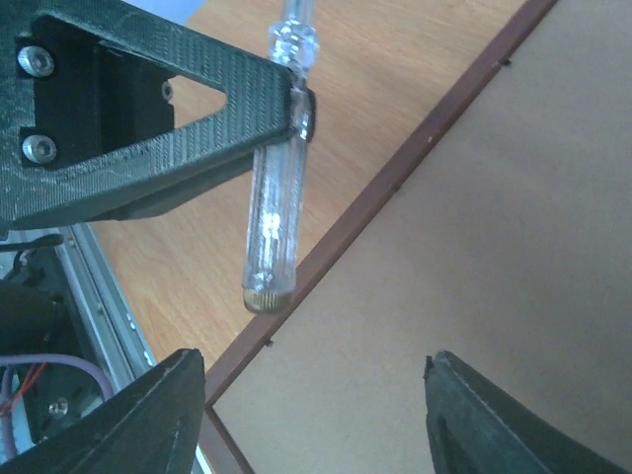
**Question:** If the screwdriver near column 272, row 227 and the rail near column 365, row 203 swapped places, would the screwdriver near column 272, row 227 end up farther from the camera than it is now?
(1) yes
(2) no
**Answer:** (1)

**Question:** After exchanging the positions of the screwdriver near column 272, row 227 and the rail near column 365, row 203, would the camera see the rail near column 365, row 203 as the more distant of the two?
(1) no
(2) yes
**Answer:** (1)

